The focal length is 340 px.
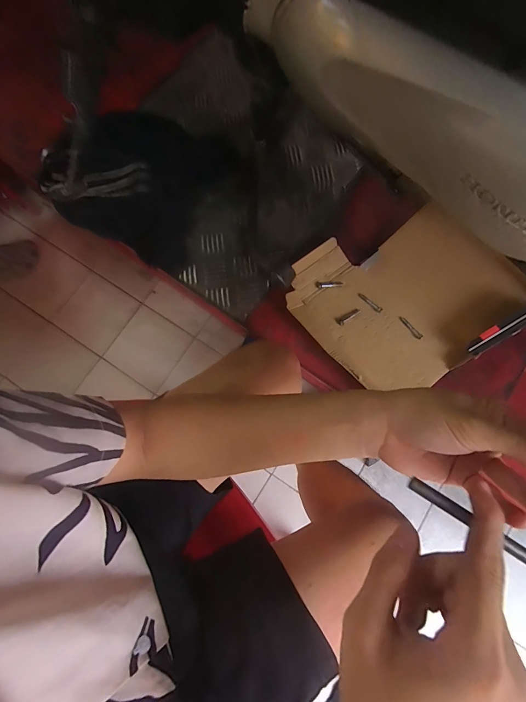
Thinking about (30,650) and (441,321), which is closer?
(30,650)

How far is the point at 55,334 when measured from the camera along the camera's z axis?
1001 millimetres

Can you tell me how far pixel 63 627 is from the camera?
8.52 inches

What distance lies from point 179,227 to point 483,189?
0.421m

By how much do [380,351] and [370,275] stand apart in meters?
0.119

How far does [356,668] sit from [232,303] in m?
0.447

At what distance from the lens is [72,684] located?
0.223 m

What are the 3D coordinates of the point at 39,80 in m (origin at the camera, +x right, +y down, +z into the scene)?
(-0.407, -0.491, 0.623)

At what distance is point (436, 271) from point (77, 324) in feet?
3.045

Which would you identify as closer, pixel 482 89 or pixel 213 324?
pixel 482 89

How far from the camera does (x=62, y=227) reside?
101.3 centimetres

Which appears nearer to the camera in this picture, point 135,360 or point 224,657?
point 224,657

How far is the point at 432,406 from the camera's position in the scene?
243 mm

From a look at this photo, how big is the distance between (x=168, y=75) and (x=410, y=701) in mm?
799

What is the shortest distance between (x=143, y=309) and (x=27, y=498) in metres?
0.846

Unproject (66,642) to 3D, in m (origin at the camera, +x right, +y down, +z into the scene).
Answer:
(-0.126, 0.187, 0.219)

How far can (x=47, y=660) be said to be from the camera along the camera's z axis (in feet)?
0.687

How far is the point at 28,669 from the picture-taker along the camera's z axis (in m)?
0.200

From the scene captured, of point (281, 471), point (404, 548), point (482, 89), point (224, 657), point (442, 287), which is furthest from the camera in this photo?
point (281, 471)

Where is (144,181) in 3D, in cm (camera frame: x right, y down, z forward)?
(-18.2, -26.0, 52.6)

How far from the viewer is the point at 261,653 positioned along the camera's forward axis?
15.03 inches

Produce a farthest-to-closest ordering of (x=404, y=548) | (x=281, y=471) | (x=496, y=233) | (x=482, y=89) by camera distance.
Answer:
(x=281, y=471) → (x=496, y=233) → (x=482, y=89) → (x=404, y=548)

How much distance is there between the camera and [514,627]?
821mm
